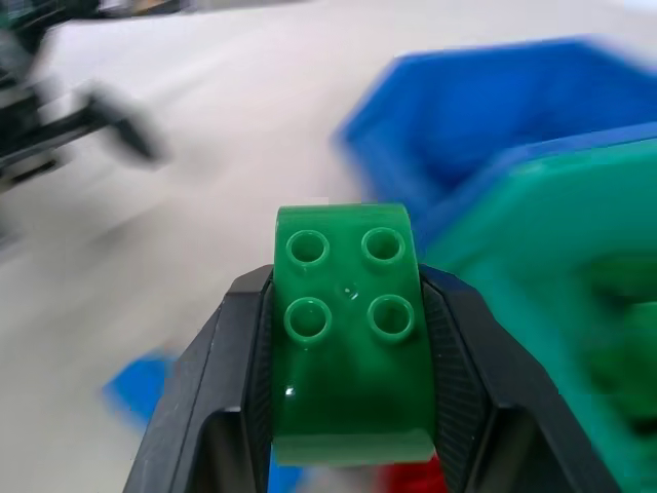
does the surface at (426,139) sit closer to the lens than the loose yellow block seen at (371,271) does Not found
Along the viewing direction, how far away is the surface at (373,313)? 3 inches
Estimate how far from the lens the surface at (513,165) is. 6 inches
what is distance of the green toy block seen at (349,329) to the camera 3 inches
